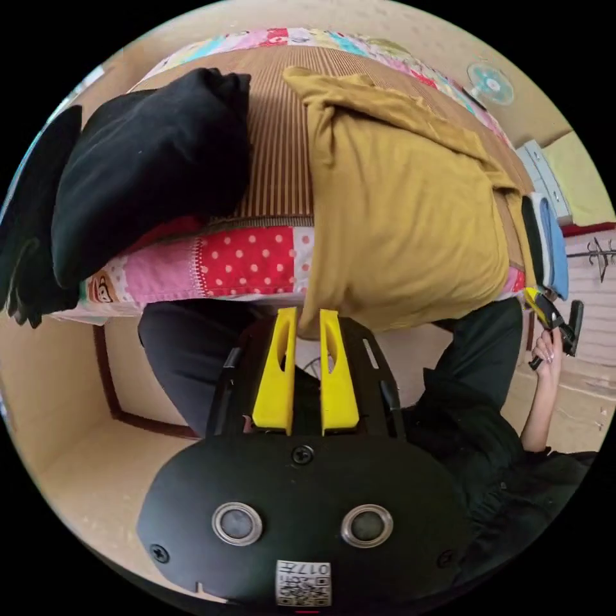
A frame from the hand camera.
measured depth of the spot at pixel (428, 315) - 268 millimeters
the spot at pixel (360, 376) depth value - 78 millimeters
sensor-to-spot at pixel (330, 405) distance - 67 millimeters
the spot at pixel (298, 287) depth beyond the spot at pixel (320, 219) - 39 millimeters
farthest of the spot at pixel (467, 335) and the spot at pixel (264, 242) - The spot at pixel (467, 335)
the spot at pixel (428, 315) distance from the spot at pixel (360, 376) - 263 millimeters
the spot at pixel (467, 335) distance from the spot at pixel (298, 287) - 436 millimeters
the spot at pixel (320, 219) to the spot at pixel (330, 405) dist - 162 millimeters
